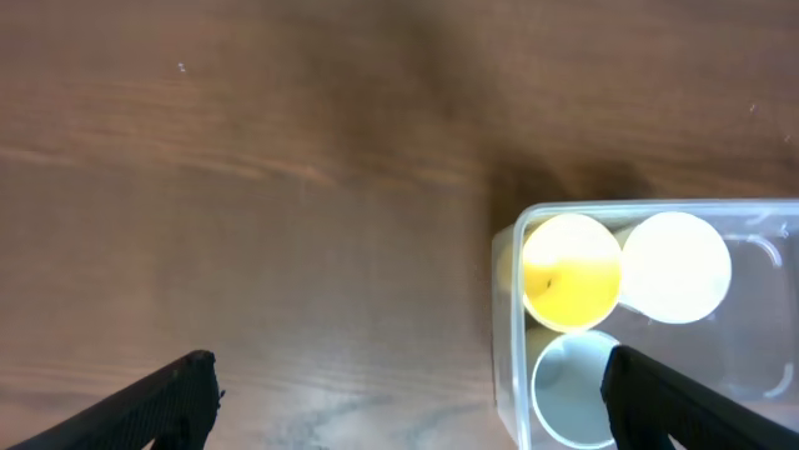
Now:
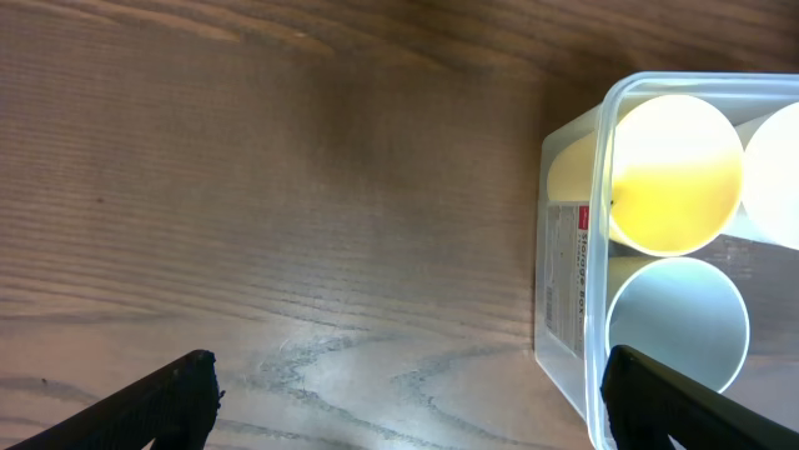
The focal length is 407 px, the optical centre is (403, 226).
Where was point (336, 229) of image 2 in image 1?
[341, 314]
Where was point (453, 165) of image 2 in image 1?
[429, 260]
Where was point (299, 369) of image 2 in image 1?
[315, 429]
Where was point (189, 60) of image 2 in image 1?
[229, 194]
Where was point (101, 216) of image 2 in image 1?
[162, 313]
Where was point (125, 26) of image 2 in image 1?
[184, 173]
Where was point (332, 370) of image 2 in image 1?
[342, 429]
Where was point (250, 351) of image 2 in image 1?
[276, 416]
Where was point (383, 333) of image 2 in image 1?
[381, 395]
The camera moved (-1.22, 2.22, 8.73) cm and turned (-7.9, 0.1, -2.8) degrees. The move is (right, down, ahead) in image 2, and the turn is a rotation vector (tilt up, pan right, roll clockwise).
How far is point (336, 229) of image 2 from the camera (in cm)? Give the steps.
In image 1: (341, 314)
Lens distortion: small
Corrected for the turn = (341, 314) rotated by (7.9, -0.1, 2.8) degrees = (339, 254)
Parallax in y = 254 - 229 = 25 px
Pixels from centre = 254 - 226 = 28 px
Depth = (focal length * move down - pixels from centre * move ahead) / parallax = (407 * 2.22 - 28 * 8.73) / 25 = (903.54 - 244.44) / 25 = 659.1 / 25 = 26.4 cm
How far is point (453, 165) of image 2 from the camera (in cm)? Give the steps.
In image 1: (429, 260)
Lens distortion: small
Corrected for the turn = (429, 260) rotated by (7.9, -0.1, 2.8) degrees = (428, 205)
Parallax in y = 205 - 165 = 40 px
Pixels from centre = 205 - 226 = -21 px
Depth = (focal length * move down - pixels from centre * move ahead) / parallax = (407 * 2.22 - (-21) * 8.73) / 40 = (903.54 - (-183.33)) / 40 = 1086.87 / 40 = 27.2 cm
